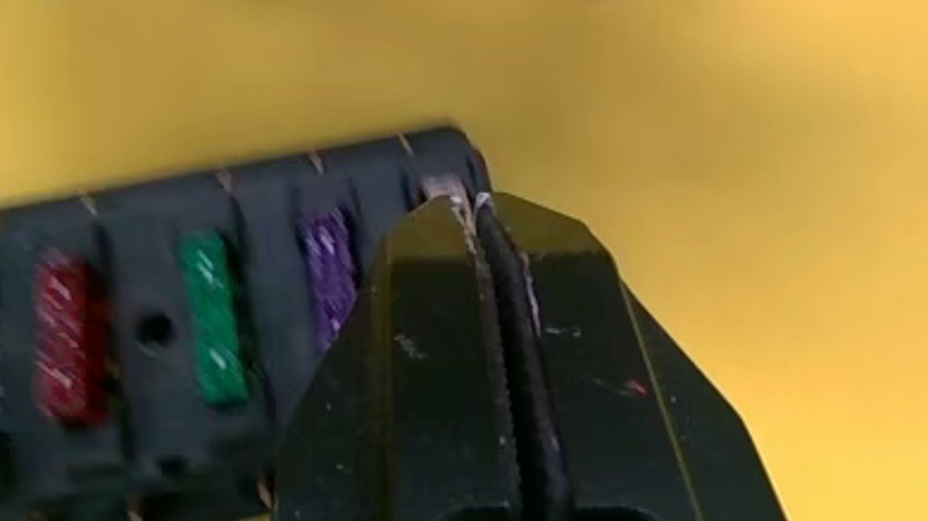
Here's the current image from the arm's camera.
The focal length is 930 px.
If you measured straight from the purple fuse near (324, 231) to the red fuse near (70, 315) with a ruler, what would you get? It comes to 33 millimeters.
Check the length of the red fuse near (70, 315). Probably 20 millimeters.
